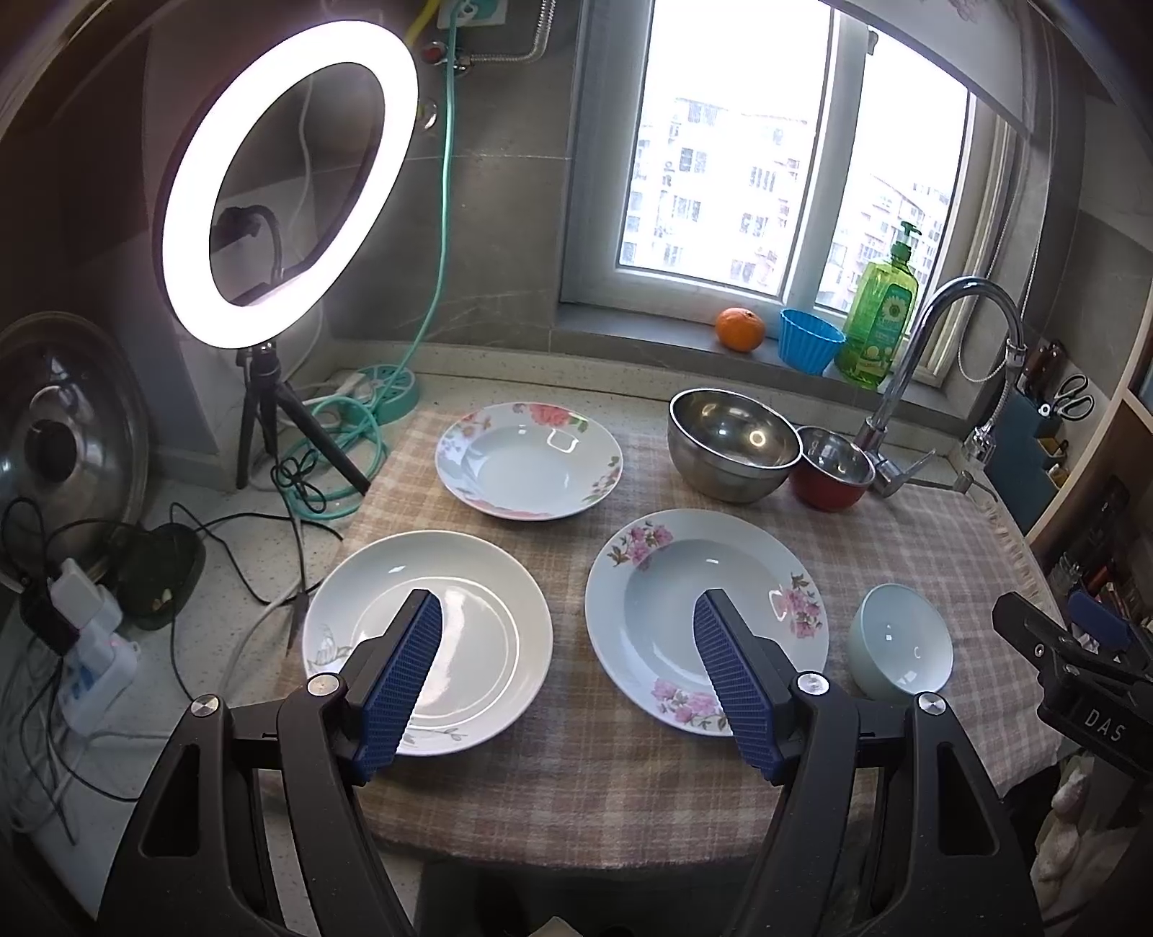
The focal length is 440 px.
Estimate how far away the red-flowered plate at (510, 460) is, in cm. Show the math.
Real span ≈ 18.0 cm
Opposite edges: (435, 461), (622, 461)
Span in pixels = 622 - 435 = 187 px
Depth = focal length * real span / span in pixels = 440 * 18.0 / 187 = 42.4 cm
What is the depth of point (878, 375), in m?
0.592
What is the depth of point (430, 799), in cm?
22.1
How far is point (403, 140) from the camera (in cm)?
29.5
